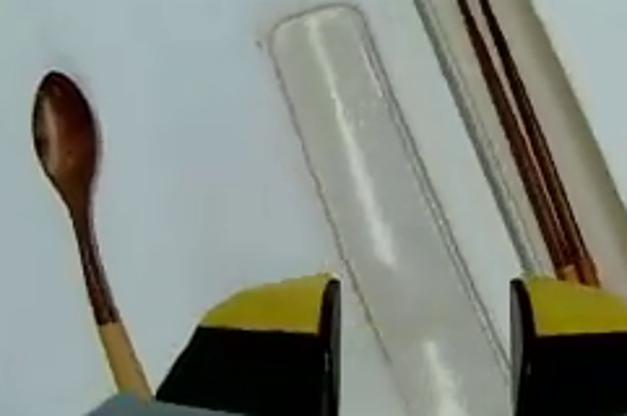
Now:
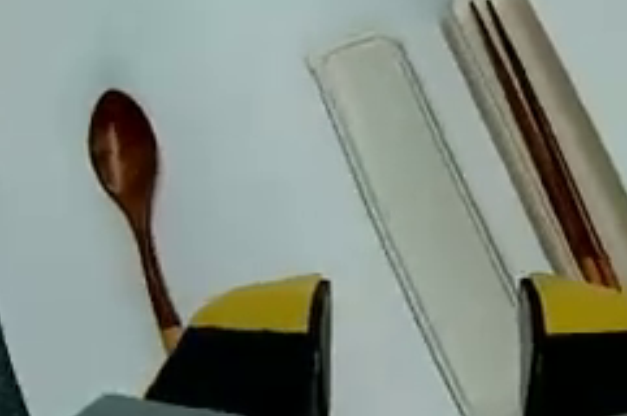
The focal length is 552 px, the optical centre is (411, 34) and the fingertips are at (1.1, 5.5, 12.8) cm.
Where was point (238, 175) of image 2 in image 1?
[178, 161]
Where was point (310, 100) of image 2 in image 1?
[260, 76]
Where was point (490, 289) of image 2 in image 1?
[448, 287]
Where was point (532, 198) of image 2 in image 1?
[503, 185]
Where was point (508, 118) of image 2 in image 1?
[483, 96]
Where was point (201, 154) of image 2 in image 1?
[142, 139]
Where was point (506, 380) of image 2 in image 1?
[464, 387]
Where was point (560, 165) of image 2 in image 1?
[540, 150]
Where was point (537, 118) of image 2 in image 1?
[517, 97]
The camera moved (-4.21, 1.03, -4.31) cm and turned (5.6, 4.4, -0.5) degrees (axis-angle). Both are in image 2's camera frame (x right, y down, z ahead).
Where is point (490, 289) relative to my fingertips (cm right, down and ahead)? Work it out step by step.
In image 1: (448, 287)
Lens distortion: large, but it has little effect on this depth
Without the rotation = (448, 287) rotated by (-5.6, -4.4, 0.5) degrees = (404, 355)
Disparity in x = 404 - 490 = -86 px
Pixels from centre = 404 - 411 = -7 px
Depth = (focal length × move right - pixels from centre × move ahead) / disparity = (552 × (-4.21) - (-7) × (-4.31)) / (-86) = (-2323.92 - 30.17) / (-86) = -2354.09 / (-86) = 27.4 cm
Right of the camera ≈ 4.3 cm
Down from the camera ≈ 13.9 cm
Offset = (right, down, depth) - fingertips = (4.3, 13.9, 27.4) - (1.1, 5.5, 12.8) = (3.2, 8.4, 14.6) cm
Would the fingertips close on that exact spot? no
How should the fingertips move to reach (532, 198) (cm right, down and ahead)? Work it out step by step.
In image 1: (503, 185)
Lens distortion: small
Without the rotation = (503, 185) rotated by (-5.6, -4.4, 0.5) degrees = (461, 244)
Disparity in x = 461 - 532 = -71 px
Pixels from centre = 461 - 411 = 50 px
Depth = (focal length × move right - pixels from centre × move ahead) / disparity = (552 × (-4.21) - 50 × (-4.31)) / (-71) = (-2323.92 - (-215.5)) / (-71) = -2108.42 / (-71) = 29.7 cm
Right of the camera ≈ 6.8 cm
Down from the camera ≈ 9.3 cm
Offset = (right, down, depth) - fingertips = (6.8, 9.3, 29.7) - (1.1, 5.5, 12.8) = (5.7, 3.8, 16.9) cm
Would the fingertips close on that exact spot? no
